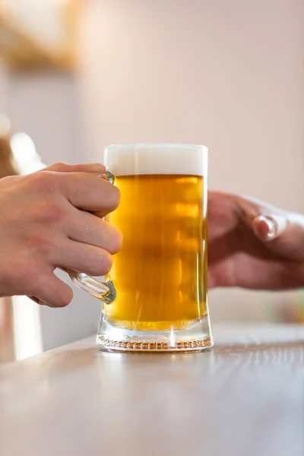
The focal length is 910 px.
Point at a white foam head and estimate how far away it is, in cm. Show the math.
Location: (156, 159)
Endpoints: (104, 159), (207, 159)
Size in the image = 207 - 104 = 103 px
True size ≈ 7.7 cm
Depth = focal length * true size / size in the image = 910 * 7.7 / 103 = 68.0 cm
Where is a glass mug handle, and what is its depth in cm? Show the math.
Location: (92, 282)
Endpoints: (93, 296), (107, 169)
Size in the image = sqrt((107 - 93)^2 + (296 - 169)^2) = 128 px
True size ≈ 9.3 cm
Depth = focal length * true size / size in the image = 910 * 9.3 / 128 = 66.1 cm
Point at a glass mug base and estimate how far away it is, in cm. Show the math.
Location: (156, 339)
Endpoints: (96, 340), (210, 337)
Size in the image = sqrt((210 - 96)^2 + (340 - 337)^2) = 114 px
True size ≈ 8.5 cm
Depth = focal length * true size / size in the image = 910 * 8.5 / 114 = 67.9 cm
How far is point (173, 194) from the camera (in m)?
0.681
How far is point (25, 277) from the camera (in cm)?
65.8
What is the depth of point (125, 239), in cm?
68.9
